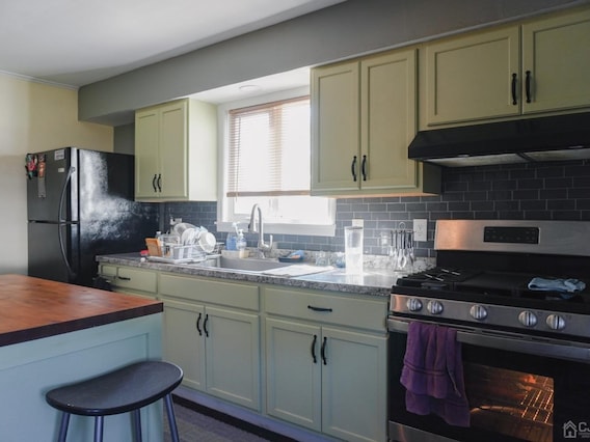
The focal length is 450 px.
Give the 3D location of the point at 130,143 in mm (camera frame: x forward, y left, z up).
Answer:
(4236, 1542, 725)

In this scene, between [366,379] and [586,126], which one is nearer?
[586,126]

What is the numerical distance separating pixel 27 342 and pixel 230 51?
2.17m

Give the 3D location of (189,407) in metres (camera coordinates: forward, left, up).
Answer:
(2.83, 0.66, -1.17)

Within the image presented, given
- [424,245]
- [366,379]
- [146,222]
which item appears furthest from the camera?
[146,222]

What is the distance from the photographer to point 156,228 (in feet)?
12.9

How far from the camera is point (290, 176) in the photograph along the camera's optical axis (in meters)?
3.18

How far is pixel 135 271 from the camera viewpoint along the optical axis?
3113 millimetres

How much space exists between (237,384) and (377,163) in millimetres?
1446

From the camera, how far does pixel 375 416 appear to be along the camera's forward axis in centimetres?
206

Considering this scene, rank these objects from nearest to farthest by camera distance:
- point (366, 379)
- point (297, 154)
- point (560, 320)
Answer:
point (560, 320), point (366, 379), point (297, 154)

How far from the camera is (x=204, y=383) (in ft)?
8.88

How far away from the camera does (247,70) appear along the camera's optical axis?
9.36ft

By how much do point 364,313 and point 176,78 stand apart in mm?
2227

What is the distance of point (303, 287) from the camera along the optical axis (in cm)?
228

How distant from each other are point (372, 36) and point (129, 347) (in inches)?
73.3

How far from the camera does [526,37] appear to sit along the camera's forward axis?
1954mm

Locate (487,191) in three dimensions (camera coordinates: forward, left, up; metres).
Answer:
(2.36, -1.00, 0.15)

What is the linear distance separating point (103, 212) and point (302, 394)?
7.09ft

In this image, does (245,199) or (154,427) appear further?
(245,199)

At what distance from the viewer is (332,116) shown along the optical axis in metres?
2.54

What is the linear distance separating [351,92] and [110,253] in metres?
2.26
